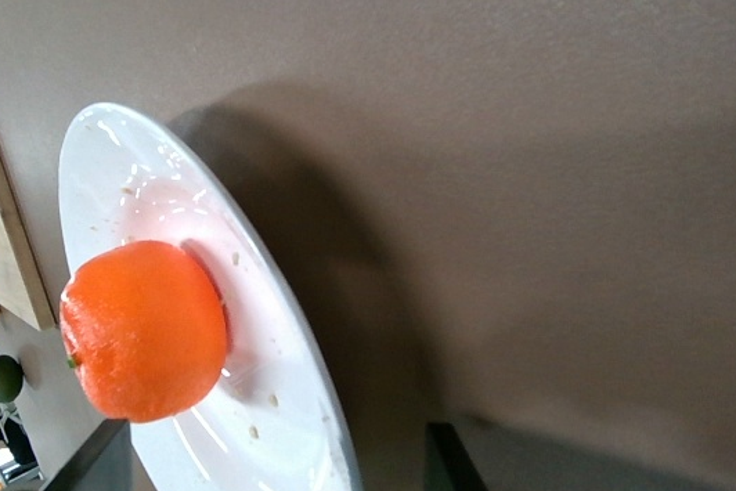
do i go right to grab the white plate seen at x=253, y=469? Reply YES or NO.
NO

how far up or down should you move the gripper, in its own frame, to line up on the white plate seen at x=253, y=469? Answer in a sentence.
The up/down move of the end effector in its own frame that lines it up with the white plate seen at x=253, y=469 is 51 millimeters down.

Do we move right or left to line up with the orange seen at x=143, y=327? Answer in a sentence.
In this image, the orange seen at x=143, y=327 sits on the gripper's left.

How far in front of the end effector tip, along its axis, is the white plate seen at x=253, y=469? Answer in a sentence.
The white plate seen at x=253, y=469 lies ahead of the gripper tips, along the gripper axis, by 72 millimeters.

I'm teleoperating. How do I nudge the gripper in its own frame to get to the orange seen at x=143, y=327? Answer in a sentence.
The hand-frame displacement from the fingertips to the orange seen at x=143, y=327 is 52 millimeters left, 25 millimeters up and 35 millimeters forward.

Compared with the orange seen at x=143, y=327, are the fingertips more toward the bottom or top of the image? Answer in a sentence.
The fingertips are nearer the bottom of the image than the orange seen at x=143, y=327.

